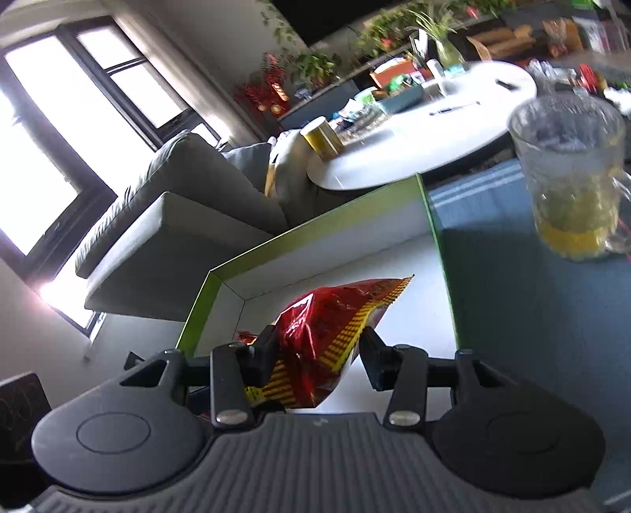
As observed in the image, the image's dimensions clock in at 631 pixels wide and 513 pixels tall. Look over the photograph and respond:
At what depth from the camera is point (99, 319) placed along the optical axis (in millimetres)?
952

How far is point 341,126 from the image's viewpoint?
2.951ft

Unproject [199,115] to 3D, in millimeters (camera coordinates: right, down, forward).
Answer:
(-960, -1182, 2014)

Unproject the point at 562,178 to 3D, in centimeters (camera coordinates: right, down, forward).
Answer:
(14.3, -4.9, 12.2)

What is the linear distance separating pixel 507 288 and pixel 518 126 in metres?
0.117

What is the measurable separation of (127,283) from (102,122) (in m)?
1.436

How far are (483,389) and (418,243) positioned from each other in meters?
0.227

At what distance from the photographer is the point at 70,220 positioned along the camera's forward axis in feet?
3.187

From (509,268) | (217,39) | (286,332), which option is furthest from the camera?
(217,39)

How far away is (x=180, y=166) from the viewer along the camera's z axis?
0.494 m

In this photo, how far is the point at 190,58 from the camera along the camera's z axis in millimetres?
1752

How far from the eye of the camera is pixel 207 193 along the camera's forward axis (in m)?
0.548

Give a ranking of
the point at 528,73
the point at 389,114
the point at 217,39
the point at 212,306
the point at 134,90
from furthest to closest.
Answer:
the point at 217,39 → the point at 134,90 → the point at 389,114 → the point at 528,73 → the point at 212,306

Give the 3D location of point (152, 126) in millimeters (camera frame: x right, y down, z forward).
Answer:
(-1105, -902, 1573)

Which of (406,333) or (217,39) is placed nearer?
(406,333)

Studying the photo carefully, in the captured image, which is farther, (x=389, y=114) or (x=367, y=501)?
(x=389, y=114)

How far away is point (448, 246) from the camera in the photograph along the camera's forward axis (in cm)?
24.8

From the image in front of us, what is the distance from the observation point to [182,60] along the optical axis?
1683mm

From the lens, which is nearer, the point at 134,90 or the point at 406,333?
the point at 406,333

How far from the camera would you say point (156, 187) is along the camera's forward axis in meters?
0.503

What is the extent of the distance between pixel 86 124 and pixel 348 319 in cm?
191.4

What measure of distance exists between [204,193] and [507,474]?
1.965ft

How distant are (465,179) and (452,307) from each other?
0.217 metres
